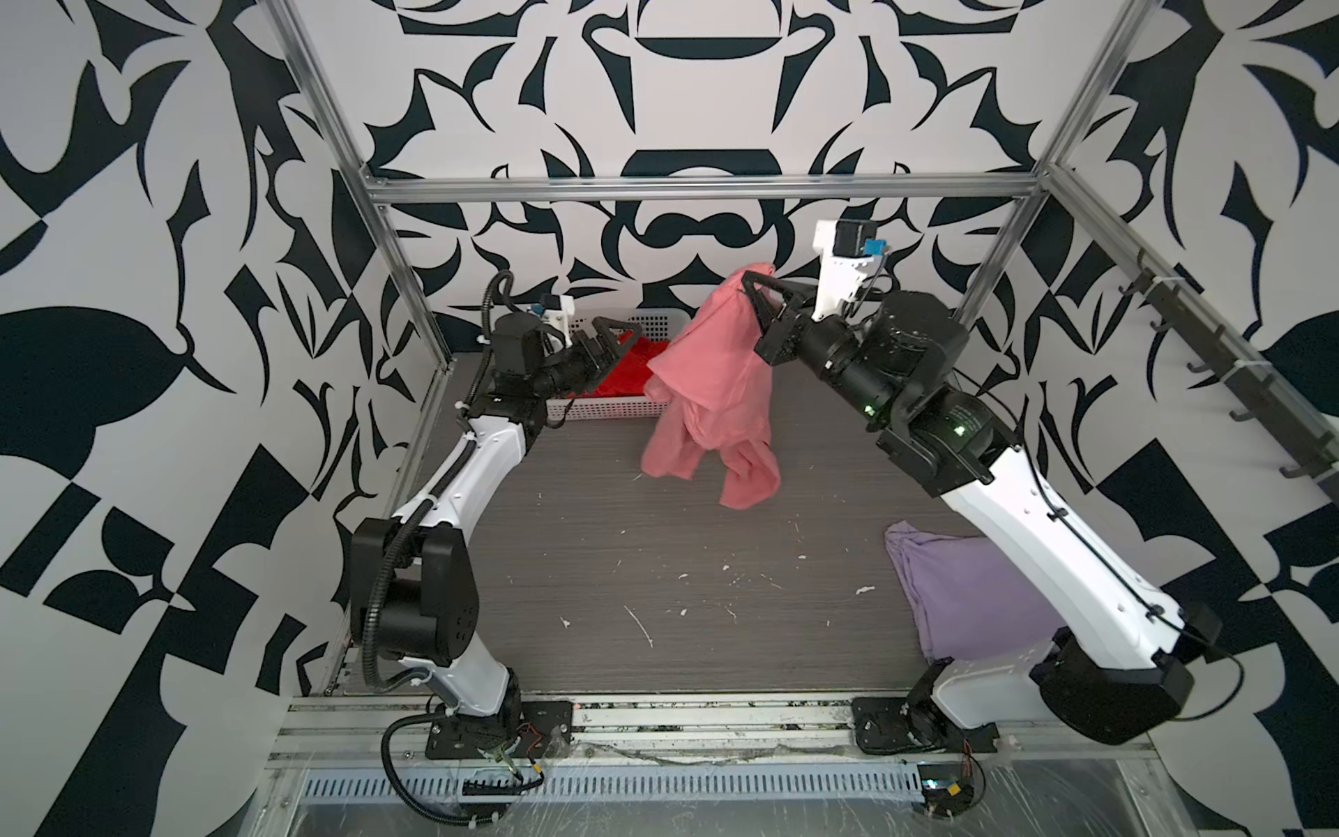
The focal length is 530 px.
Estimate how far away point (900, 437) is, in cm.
44.6
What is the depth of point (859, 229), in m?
0.457
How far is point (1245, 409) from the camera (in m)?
0.587
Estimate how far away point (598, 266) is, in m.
1.104
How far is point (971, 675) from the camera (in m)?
0.599
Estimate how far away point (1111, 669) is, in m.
0.416
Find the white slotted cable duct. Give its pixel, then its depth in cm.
(804, 779), 71.5 cm
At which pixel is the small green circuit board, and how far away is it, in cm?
(945, 785), 71.9 cm
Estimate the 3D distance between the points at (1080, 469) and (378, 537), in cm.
101.3
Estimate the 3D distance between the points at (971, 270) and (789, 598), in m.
0.781
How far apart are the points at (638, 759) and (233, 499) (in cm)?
63.5
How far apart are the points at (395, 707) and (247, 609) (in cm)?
24.6
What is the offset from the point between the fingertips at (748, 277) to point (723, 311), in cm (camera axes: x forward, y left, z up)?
3.1, 2.4, -3.0
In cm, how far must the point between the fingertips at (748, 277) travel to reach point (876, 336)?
18.1
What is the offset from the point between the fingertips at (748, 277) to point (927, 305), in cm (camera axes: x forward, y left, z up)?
-15.5, -11.8, -6.0
